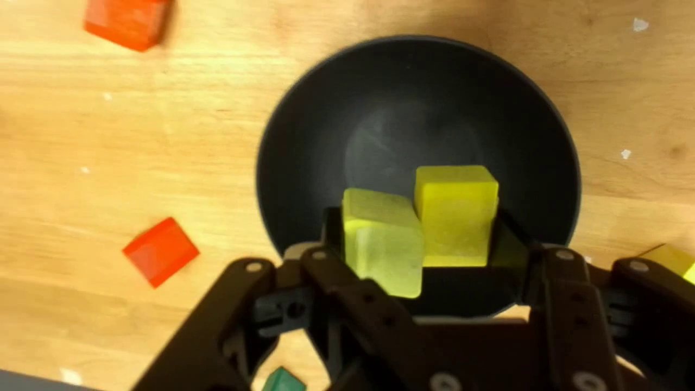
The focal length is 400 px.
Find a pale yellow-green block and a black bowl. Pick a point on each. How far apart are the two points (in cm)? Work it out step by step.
Pale yellow-green block: at (384, 240), depth ≈ 14.4 cm
Black bowl: at (411, 102), depth ≈ 24.9 cm
Offset across the image ≈ 7.9 cm
Depth offset = 24.9 - 14.4 = 10.5 cm
Total distance = √(offset across the image² + depth offset²) = √(7.9² + 10.5²) = 13.1 cm
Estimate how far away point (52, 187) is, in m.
0.346
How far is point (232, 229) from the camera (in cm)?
32.7
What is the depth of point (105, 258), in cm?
37.0
